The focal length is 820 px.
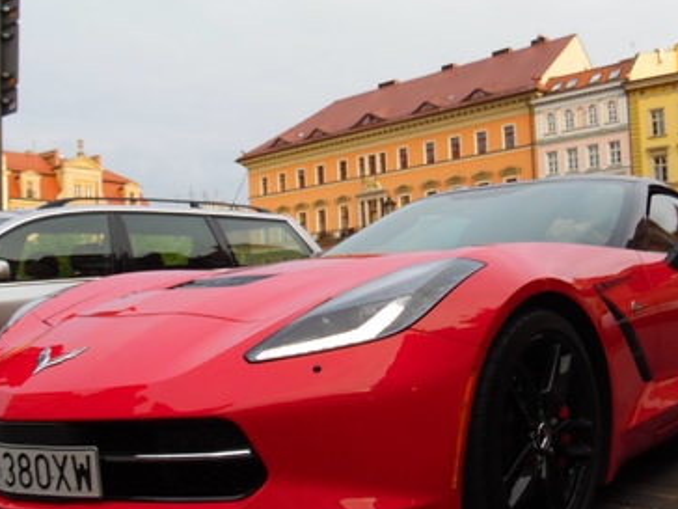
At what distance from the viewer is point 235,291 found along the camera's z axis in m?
2.62

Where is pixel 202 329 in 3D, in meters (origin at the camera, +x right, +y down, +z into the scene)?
(-0.38, 0.21, 2.31)

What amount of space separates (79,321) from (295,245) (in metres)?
3.45

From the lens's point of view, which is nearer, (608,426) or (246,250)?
(608,426)

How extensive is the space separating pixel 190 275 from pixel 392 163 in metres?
60.7

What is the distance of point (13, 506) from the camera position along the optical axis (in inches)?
87.9

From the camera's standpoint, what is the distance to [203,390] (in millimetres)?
2040

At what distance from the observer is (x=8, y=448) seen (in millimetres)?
2274

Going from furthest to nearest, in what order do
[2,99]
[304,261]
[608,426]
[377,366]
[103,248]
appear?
[2,99], [103,248], [304,261], [608,426], [377,366]

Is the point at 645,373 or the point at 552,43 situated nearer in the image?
the point at 645,373

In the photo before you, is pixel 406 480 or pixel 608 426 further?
pixel 608 426

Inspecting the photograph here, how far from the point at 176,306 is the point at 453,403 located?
95cm

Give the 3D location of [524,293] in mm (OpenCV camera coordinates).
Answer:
(541, 114, 2357)

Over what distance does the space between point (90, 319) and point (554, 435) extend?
4.88 feet

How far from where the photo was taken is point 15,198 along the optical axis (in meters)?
81.1

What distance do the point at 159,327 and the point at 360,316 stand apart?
61cm

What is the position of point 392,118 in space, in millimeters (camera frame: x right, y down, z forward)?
(4156, -10567, 63477)

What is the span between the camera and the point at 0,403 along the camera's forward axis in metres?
2.31

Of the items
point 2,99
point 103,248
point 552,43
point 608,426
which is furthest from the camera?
point 552,43

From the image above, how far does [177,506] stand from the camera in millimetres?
2052

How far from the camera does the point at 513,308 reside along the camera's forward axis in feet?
7.57

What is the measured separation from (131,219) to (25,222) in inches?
28.2

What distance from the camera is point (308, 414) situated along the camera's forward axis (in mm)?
1997
